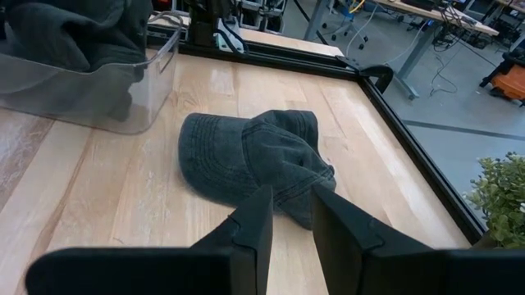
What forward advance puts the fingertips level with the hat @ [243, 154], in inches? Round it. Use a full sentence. The hat @ [243, 154] lies ahead of the gripper tips, along the gripper axis, by 8 in.
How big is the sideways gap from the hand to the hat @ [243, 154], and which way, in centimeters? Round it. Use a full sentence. The lateral move that lines the hand up with the hat @ [243, 154] is 4 cm to the left.
